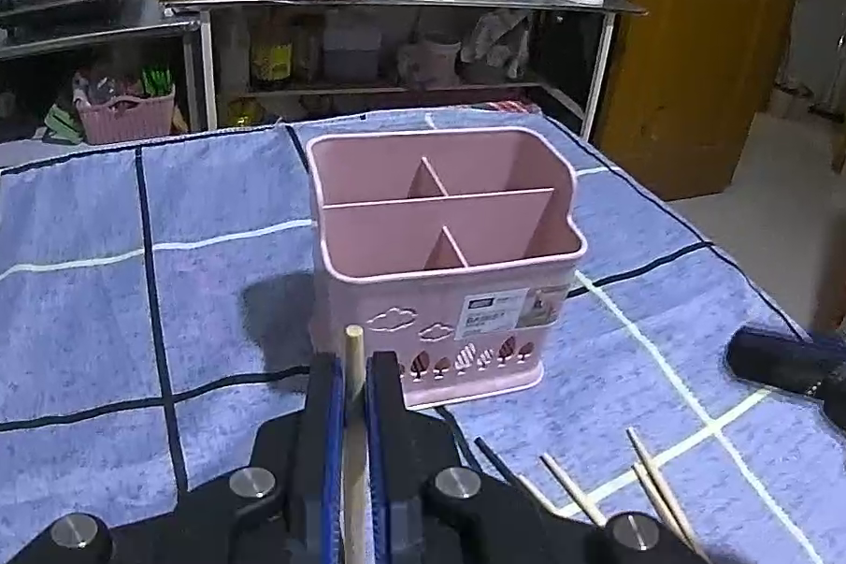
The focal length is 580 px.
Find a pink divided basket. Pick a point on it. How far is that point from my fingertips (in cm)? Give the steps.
Where the fingertips would meet: pixel (357, 370), depth ≈ 13.1 cm
Pink divided basket: pixel (450, 243), depth ≈ 31.9 cm
Forward = object depth - fingertip depth = 31.9 - 13.1 = 18.8 cm
Right of the fingertips ≈ 5.1 cm
Down from the fingertips ≈ -2.2 cm
Straight-line distance = √(forward² + right² + down²) = √(18.8² + 5.1² + (-2.2)²) = 19.6 cm
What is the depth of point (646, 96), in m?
1.57
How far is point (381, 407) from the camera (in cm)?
10.2
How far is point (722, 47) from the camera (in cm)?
156.3
